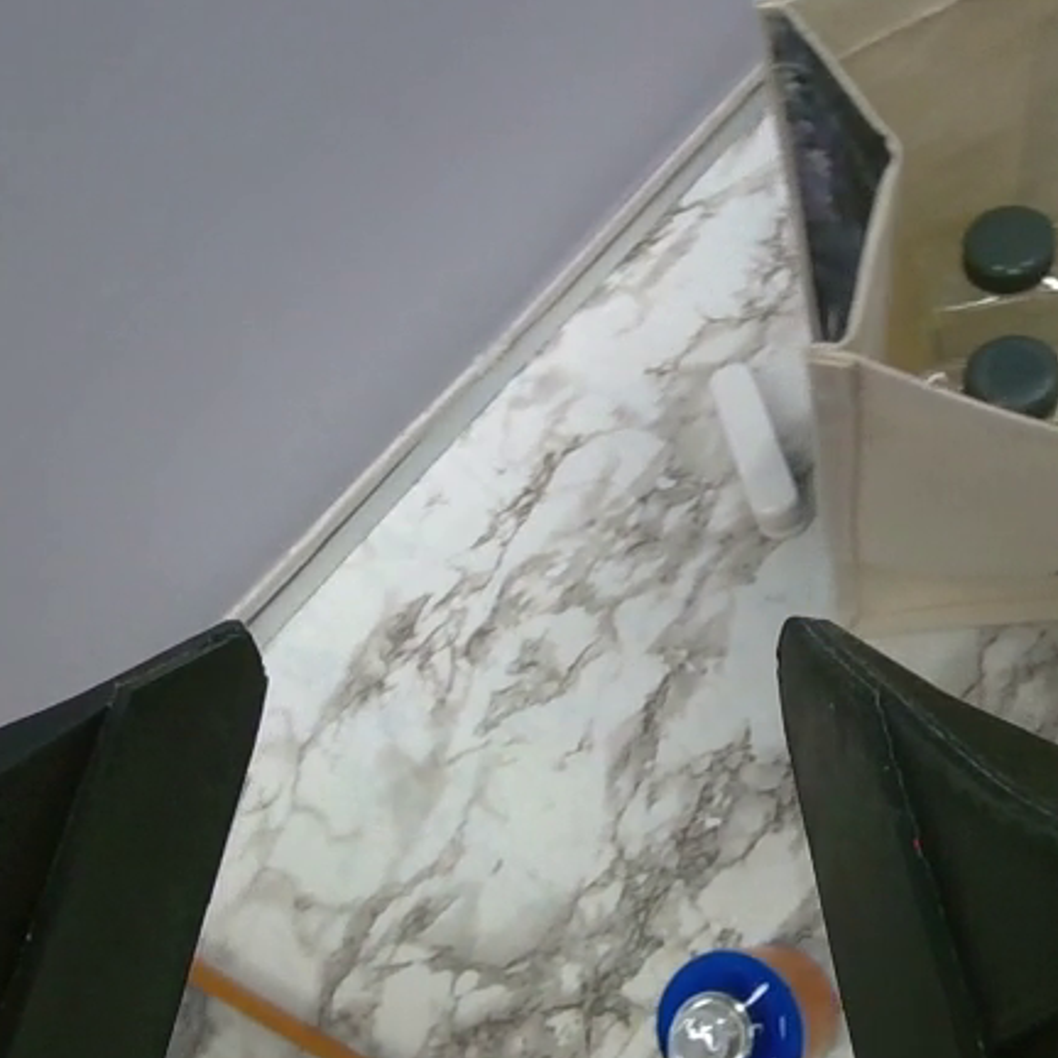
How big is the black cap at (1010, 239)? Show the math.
True size ≈ 3.6 cm
Endpoints: (1010, 206), (1010, 292)
Size in the image = 292 − 206 = 86 px
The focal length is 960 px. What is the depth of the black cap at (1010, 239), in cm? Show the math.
Depth = focal length × true size / size in the image = 960 × 3.6 / 86 = 40.2 cm
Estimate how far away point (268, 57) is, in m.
0.47
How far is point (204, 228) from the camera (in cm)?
50.5
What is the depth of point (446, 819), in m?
0.57
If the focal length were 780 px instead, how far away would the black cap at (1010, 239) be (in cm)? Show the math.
Depth = focal length × true size / size in the image = 780 × 3.6 / 86 = 32.7 cm
